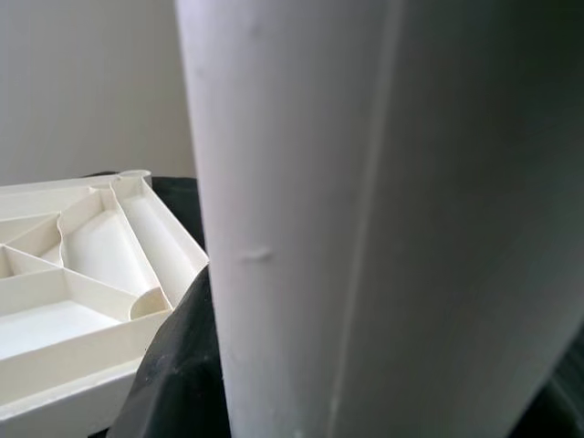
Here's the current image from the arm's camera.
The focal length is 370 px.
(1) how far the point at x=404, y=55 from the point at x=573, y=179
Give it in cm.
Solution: 2.6
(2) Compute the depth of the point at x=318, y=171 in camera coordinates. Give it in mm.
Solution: 45
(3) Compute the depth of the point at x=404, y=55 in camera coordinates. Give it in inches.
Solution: 1.5
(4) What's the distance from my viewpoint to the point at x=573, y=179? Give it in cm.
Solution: 4.4
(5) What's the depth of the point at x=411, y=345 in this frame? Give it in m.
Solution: 0.053
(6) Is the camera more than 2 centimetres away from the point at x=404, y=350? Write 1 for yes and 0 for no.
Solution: 1
